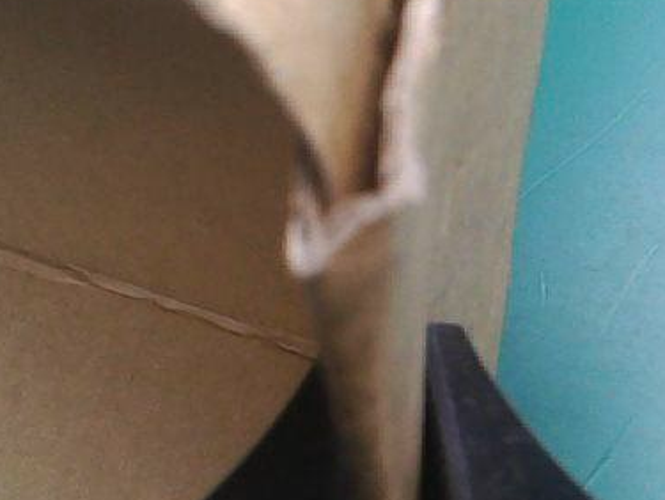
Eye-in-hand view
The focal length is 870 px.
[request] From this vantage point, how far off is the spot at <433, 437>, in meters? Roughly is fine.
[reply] Estimated at 0.09 meters.
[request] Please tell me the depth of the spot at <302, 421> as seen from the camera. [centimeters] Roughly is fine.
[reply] The spot at <302, 421> sits about 9 centimeters away.
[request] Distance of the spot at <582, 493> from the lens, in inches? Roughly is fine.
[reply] Estimated at 3 inches.
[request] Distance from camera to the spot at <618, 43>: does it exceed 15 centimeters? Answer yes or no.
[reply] Yes.
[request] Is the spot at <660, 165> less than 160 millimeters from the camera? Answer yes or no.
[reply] No.
